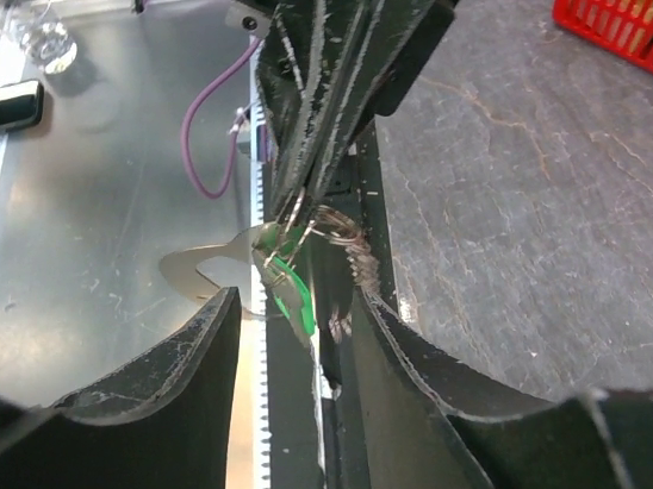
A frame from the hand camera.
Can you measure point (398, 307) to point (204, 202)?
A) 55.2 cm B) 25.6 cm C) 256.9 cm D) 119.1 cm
B) 25.6 cm

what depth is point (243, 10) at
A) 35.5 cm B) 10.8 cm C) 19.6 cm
C) 19.6 cm

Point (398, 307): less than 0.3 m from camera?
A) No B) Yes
A) No

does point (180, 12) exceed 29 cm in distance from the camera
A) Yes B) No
A) Yes

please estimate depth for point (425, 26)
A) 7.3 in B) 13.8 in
A) 7.3 in

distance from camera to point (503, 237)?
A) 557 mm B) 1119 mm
A) 557 mm

